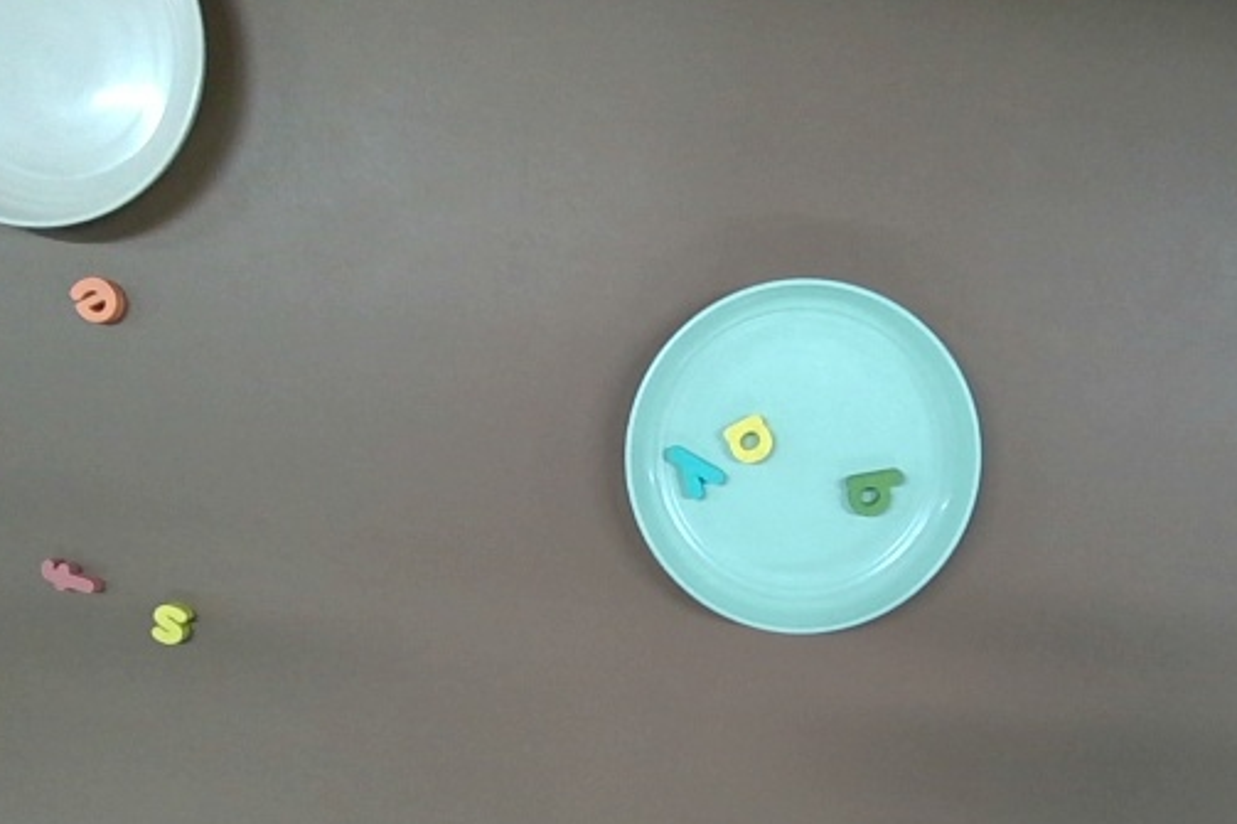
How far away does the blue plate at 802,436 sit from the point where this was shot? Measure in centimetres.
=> 55.0
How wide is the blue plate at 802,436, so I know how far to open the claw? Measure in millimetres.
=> 198
